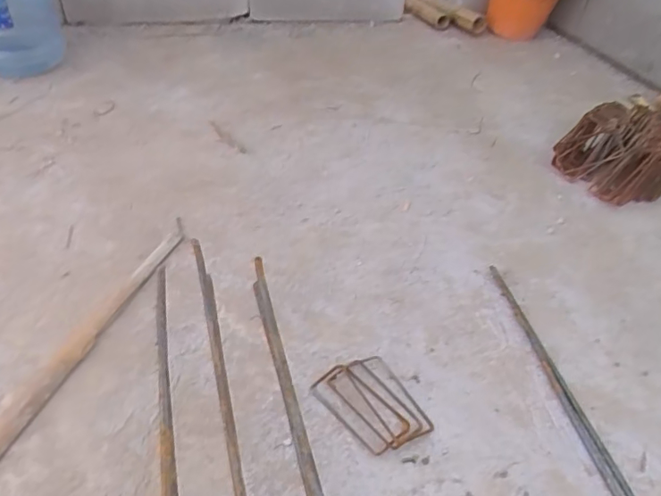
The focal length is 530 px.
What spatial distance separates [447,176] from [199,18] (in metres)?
1.243

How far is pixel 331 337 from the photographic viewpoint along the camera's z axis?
90.7cm

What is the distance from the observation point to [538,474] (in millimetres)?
743

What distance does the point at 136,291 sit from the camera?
1038mm

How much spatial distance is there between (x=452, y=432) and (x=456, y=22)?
5.489 feet

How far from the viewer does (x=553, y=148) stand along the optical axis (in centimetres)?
136.7

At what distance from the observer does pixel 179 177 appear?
4.458ft

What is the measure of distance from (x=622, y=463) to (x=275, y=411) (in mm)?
518

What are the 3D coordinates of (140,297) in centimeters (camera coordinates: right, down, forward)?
(-36.7, 9.6, 102.4)

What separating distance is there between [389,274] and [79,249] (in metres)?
0.660

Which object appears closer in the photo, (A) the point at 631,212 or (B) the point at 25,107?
(A) the point at 631,212

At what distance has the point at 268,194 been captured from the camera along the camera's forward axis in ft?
4.499

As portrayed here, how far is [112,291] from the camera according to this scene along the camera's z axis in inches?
41.02

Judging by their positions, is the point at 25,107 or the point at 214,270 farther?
the point at 25,107

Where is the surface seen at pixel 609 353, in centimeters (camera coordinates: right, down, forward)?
(49.0, 18.6, 91.3)

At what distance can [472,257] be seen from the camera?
108.7cm

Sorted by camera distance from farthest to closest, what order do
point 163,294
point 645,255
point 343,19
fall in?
point 343,19
point 645,255
point 163,294

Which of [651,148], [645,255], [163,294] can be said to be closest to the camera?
[163,294]

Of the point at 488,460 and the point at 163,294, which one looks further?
the point at 163,294

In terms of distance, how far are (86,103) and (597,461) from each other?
1.572 meters

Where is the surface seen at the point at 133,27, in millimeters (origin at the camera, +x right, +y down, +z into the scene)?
(-747, -839, 2008)

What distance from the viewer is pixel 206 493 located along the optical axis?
0.702 meters

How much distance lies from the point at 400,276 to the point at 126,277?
554 millimetres
